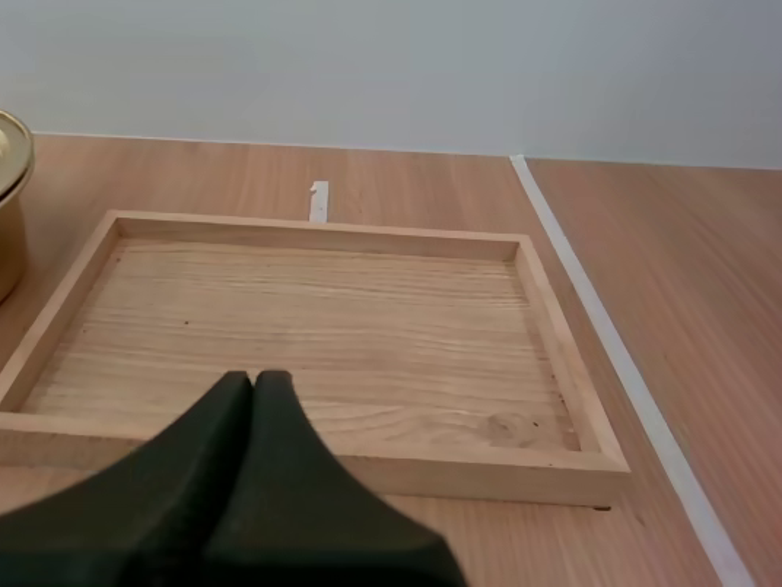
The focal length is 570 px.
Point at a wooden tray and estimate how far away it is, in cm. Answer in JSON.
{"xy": [425, 342], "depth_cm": 28.9}
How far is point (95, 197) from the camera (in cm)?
40.5
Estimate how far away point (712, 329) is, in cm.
31.5
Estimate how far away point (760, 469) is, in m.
0.244
